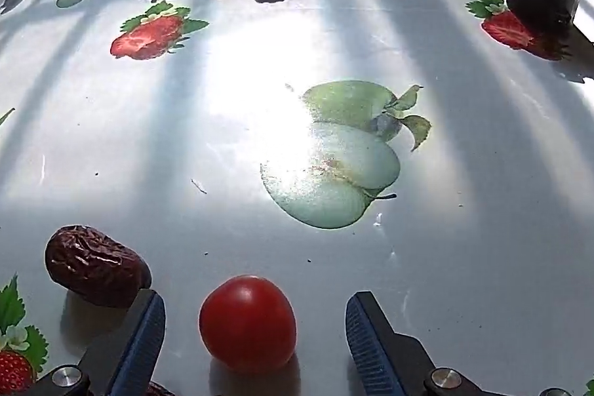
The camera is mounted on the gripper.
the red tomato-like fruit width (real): 2.9 centimeters
